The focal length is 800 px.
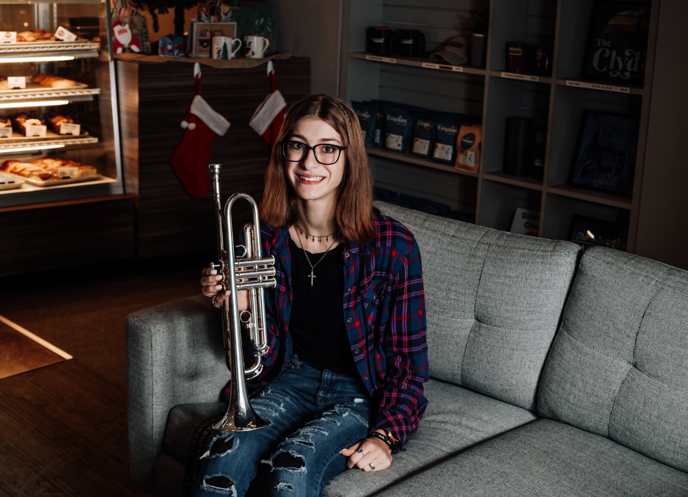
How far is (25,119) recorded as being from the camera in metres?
4.23

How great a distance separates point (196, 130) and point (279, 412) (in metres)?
2.92

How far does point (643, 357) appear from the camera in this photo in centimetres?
188

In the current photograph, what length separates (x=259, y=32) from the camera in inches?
195

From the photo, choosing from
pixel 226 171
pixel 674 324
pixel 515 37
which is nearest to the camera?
pixel 674 324

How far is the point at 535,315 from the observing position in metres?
2.09

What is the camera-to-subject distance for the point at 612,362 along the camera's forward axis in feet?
6.35

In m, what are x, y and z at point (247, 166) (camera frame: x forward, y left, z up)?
(4.86, 0.59, 0.50)

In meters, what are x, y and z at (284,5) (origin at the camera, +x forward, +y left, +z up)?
(5.02, 0.38, 1.52)

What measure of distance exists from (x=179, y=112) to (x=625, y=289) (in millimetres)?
3139

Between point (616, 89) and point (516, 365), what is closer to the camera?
point (516, 365)

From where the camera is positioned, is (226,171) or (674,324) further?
(226,171)

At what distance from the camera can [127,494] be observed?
256 cm

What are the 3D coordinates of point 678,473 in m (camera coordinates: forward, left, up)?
(1.83, -0.77, -0.52)

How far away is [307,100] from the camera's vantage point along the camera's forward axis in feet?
6.40

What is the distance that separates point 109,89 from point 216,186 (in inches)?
113

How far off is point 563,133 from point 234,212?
6.82ft

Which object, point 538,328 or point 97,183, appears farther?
point 97,183

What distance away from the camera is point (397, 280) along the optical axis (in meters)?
1.95

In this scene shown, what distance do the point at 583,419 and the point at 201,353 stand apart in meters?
1.01

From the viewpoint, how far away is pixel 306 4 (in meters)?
4.82

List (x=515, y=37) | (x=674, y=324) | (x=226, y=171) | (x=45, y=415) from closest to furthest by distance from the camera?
1. (x=674, y=324)
2. (x=45, y=415)
3. (x=515, y=37)
4. (x=226, y=171)

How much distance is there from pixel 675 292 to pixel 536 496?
1.88 feet
